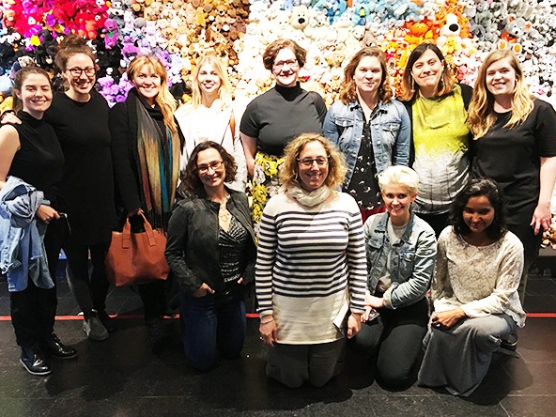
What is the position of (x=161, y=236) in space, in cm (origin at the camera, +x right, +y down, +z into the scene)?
(-70, 17, 319)

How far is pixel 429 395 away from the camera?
2.64 meters

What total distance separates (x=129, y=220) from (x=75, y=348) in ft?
2.70

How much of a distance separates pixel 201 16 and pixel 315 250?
2.65 meters

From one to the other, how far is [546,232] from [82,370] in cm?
364

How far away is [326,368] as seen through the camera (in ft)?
8.71

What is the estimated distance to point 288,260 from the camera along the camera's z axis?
2.52 meters

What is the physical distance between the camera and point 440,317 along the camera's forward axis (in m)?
2.66

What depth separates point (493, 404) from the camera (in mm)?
2580

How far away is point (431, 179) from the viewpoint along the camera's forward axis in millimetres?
3053

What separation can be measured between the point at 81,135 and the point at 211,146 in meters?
0.74

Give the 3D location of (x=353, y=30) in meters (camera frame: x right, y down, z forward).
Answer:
(0.62, -1.45, 4.36)

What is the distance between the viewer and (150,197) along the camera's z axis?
3152mm

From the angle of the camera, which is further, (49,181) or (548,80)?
(548,80)

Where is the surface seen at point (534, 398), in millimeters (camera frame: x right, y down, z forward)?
(1268, 939, 2640)

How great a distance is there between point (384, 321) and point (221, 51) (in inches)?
103

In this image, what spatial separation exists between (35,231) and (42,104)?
0.63 meters

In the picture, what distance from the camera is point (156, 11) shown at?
14.2 feet

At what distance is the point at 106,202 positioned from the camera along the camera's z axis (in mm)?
3038

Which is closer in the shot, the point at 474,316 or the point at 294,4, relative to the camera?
the point at 474,316

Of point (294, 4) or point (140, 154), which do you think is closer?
point (140, 154)
